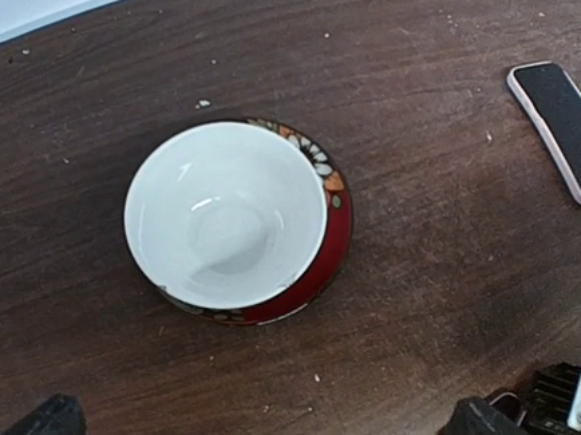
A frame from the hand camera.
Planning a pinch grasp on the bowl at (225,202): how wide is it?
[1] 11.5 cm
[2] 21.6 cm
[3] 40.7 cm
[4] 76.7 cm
1
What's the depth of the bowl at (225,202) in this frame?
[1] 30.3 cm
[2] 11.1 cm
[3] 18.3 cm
1
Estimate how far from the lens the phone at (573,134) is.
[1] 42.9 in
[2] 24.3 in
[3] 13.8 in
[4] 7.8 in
3
